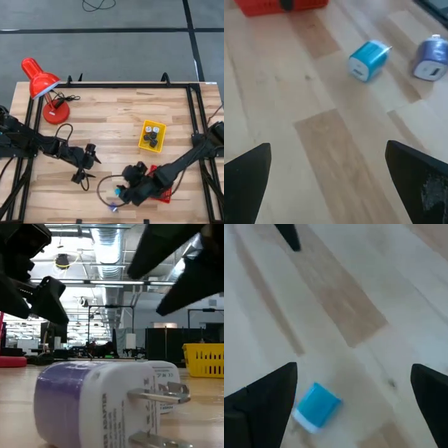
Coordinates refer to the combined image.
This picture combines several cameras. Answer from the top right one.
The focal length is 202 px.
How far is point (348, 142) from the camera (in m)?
0.19
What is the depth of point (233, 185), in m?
0.07
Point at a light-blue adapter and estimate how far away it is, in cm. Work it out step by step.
Location: (367, 60)
Edges: (353, 75), (384, 44)
Span in the image = √((384 - 353)² + (75 - 44)²) = 44 px
True span ≈ 4.4 cm
Distance = focal length × true span / span in the image = 202 × 4.4 / 44 = 20.2 cm
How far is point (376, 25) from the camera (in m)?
0.27
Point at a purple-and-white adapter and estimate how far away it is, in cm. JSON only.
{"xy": [432, 57], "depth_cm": 19.9}
